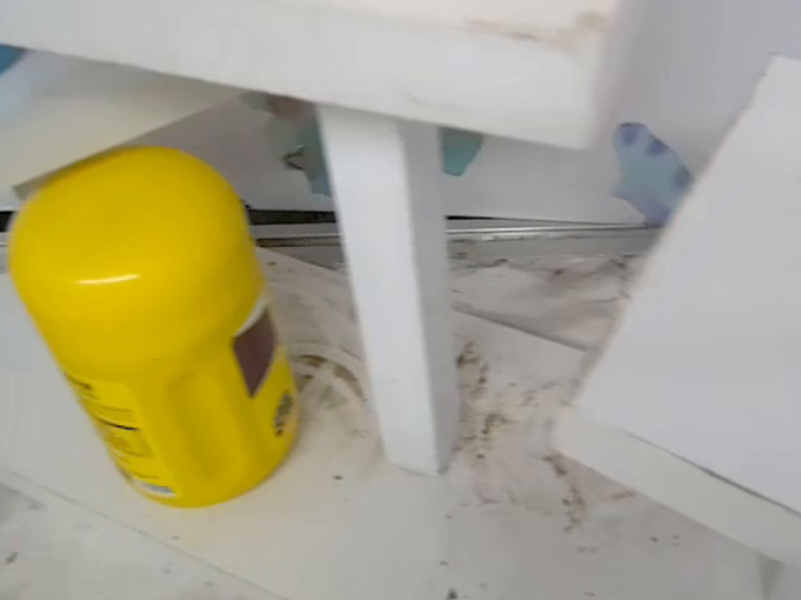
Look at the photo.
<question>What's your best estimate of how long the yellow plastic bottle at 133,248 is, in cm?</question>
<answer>12.4 cm</answer>
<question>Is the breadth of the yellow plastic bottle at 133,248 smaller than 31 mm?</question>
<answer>no</answer>
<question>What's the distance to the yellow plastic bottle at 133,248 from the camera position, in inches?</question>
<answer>9.3 in</answer>
